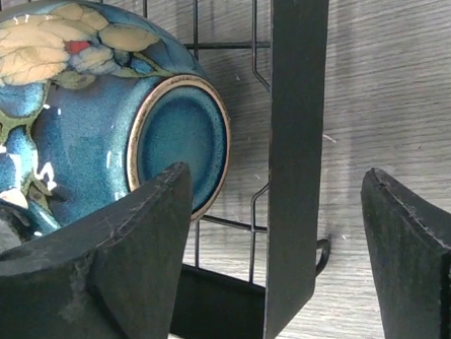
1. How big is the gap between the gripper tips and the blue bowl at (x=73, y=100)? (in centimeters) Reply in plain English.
The blue bowl is 7.2 centimetres away.
